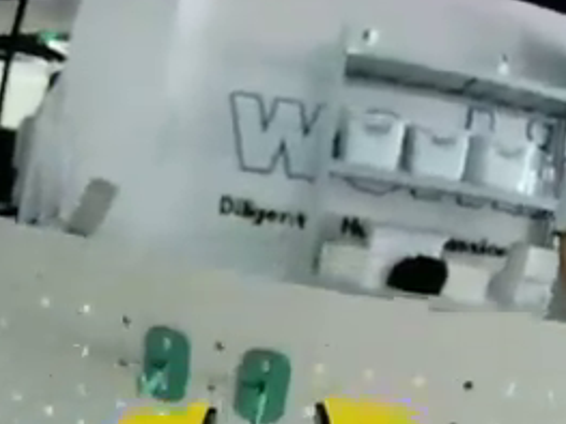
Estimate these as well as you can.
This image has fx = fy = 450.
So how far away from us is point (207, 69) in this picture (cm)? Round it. 270
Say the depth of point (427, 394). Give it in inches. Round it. 8
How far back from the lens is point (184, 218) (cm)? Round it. 278
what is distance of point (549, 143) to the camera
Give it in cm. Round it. 252
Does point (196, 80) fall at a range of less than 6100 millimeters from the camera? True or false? True.
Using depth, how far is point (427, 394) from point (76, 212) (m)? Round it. 2.42
